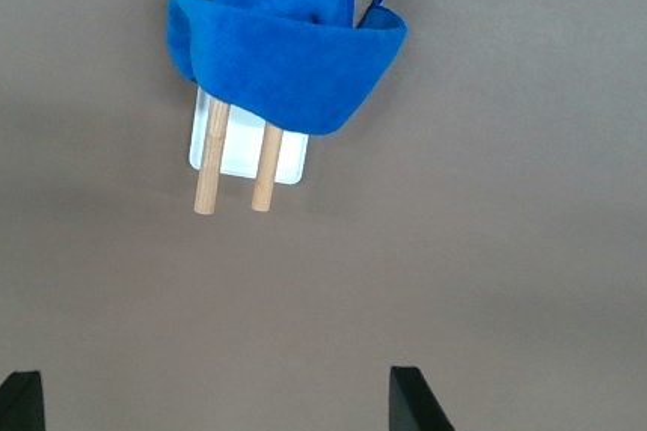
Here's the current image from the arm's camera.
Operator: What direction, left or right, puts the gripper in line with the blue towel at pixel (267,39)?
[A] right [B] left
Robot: A
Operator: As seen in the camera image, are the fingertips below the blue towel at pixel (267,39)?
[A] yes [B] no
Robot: A
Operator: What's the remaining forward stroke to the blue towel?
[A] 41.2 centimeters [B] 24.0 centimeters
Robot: B
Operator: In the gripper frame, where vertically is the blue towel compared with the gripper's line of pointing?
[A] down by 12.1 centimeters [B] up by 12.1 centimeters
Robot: B
